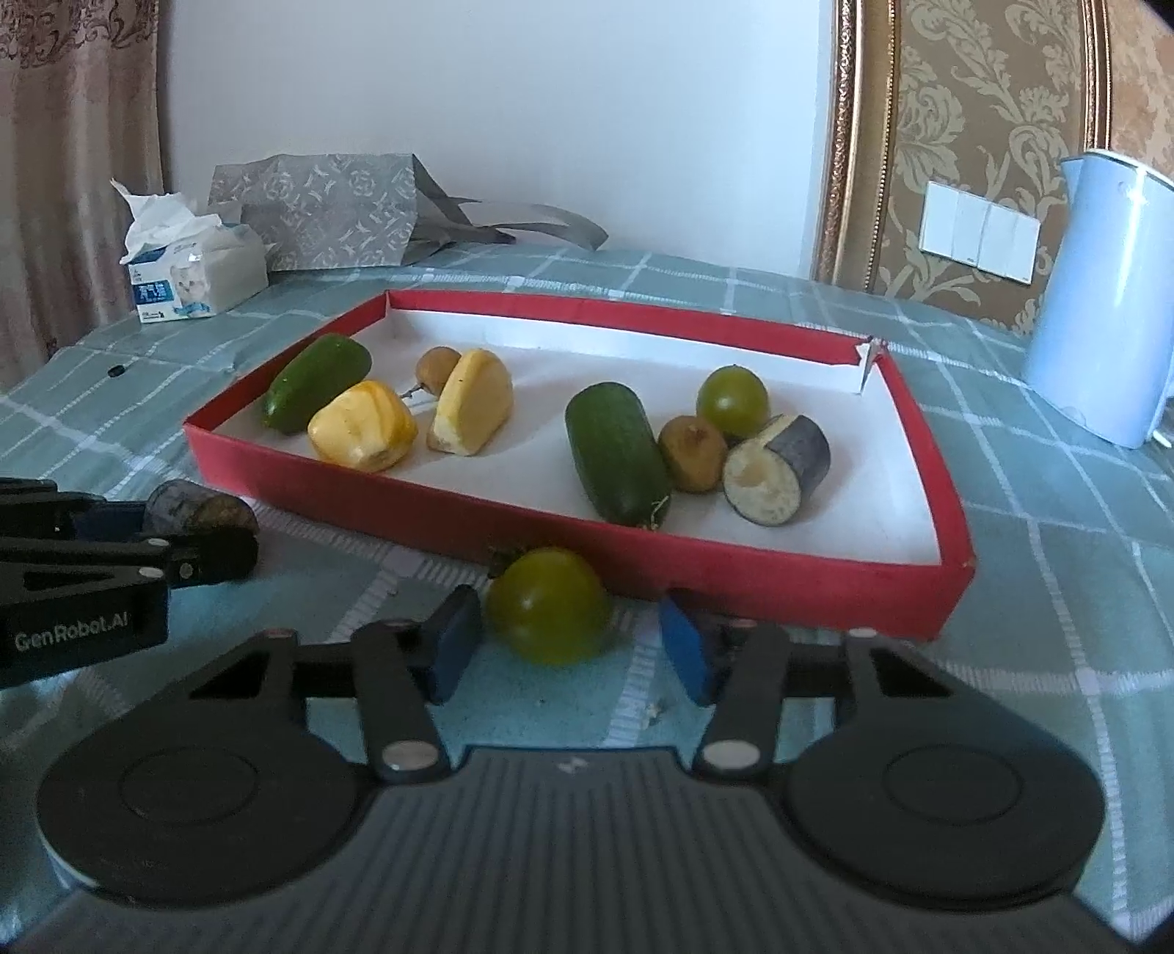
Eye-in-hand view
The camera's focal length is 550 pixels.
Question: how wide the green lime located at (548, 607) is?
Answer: 1.4 inches, roughly.

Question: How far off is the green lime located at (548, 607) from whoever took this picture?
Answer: 5.5 inches or so.

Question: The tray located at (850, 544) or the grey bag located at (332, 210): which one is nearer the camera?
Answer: That would be the tray.

